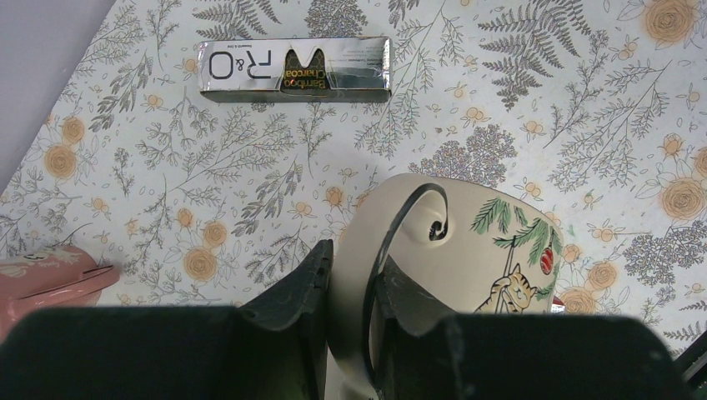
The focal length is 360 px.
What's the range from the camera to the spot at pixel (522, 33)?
It's roughly 34.8 centimeters from the lens.
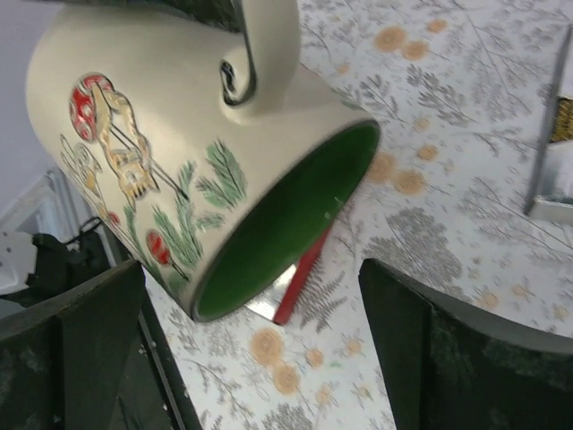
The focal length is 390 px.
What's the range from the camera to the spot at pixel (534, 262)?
It's roughly 36.4 centimeters from the lens.
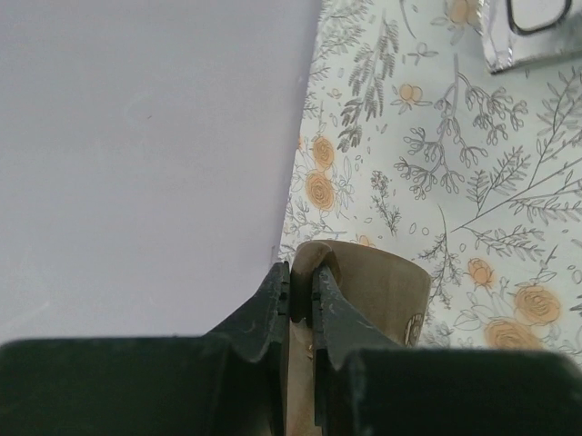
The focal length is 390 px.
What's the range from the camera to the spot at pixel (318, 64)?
It's roughly 31.7 centimeters from the lens.
